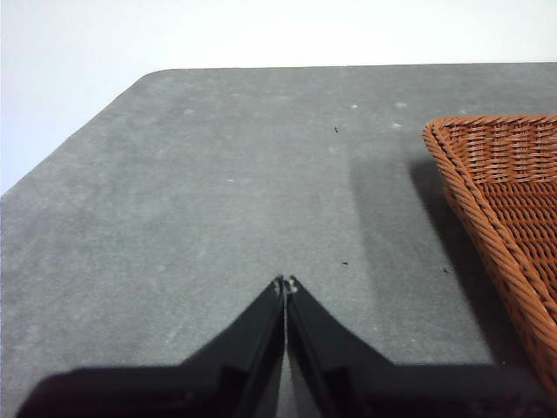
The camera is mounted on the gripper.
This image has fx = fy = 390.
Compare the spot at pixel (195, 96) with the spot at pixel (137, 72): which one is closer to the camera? the spot at pixel (195, 96)
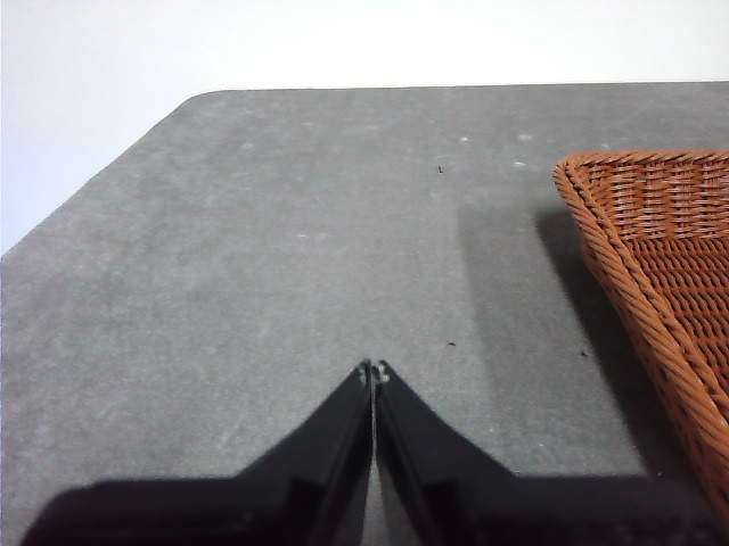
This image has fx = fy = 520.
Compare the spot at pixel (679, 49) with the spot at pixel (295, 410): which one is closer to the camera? the spot at pixel (295, 410)
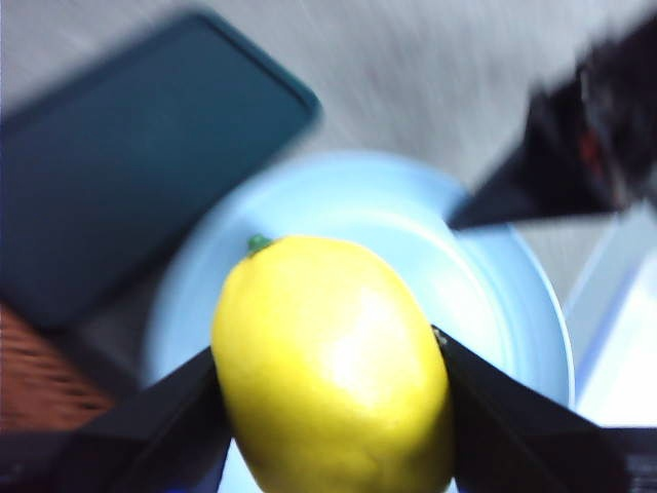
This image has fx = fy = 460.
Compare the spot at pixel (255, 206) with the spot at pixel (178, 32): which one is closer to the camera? the spot at pixel (255, 206)
